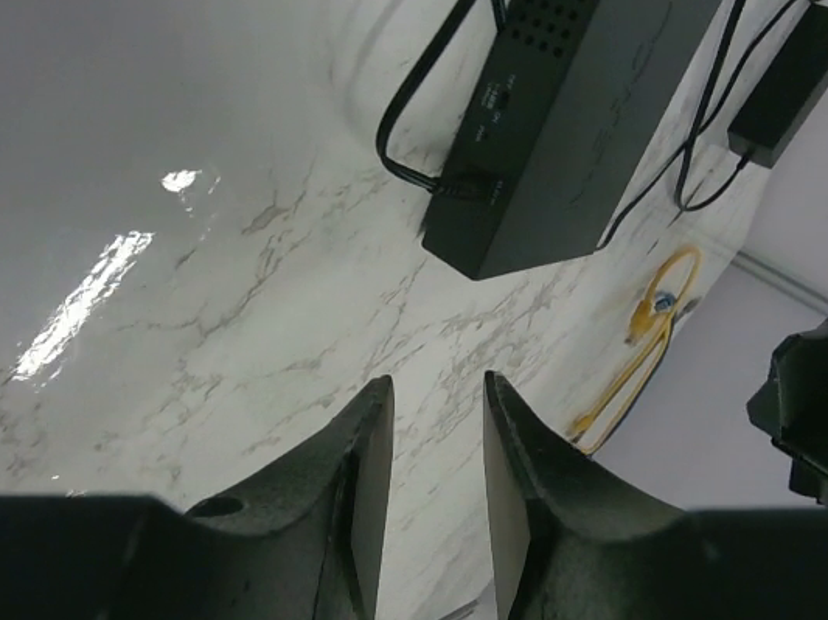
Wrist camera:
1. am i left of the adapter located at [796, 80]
yes
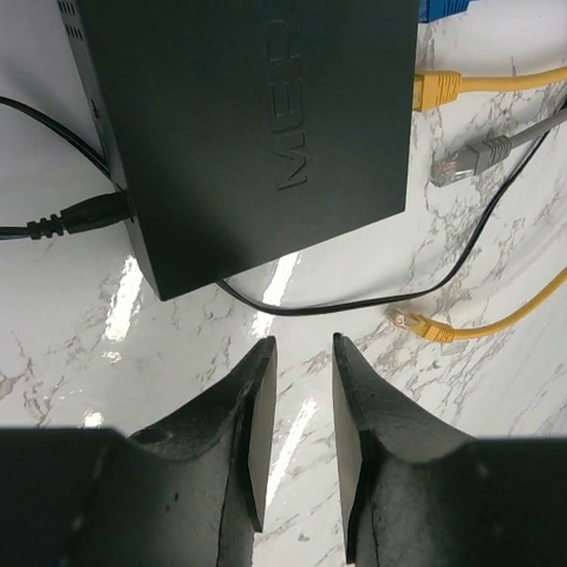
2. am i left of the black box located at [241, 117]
no
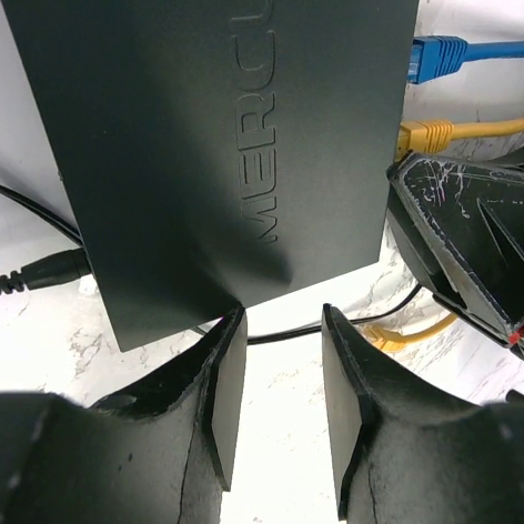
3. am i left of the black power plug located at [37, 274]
no
